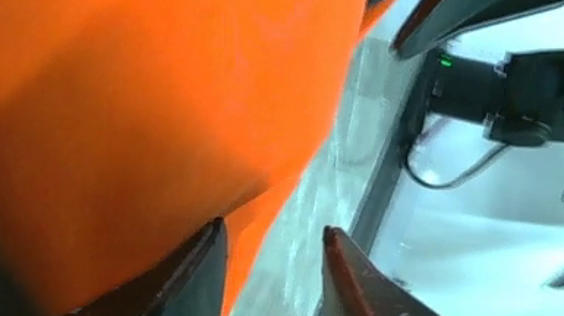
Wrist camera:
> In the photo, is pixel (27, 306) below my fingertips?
Yes.
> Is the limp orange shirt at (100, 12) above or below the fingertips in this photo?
In the photo, the limp orange shirt at (100, 12) is above the fingertips.
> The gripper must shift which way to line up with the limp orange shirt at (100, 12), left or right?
That's left.
